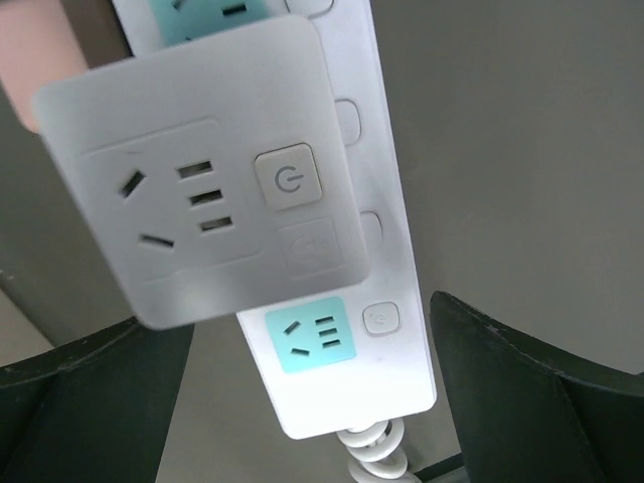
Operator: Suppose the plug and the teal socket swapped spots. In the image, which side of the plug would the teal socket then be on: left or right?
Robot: left
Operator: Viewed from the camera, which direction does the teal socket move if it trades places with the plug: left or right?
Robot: left
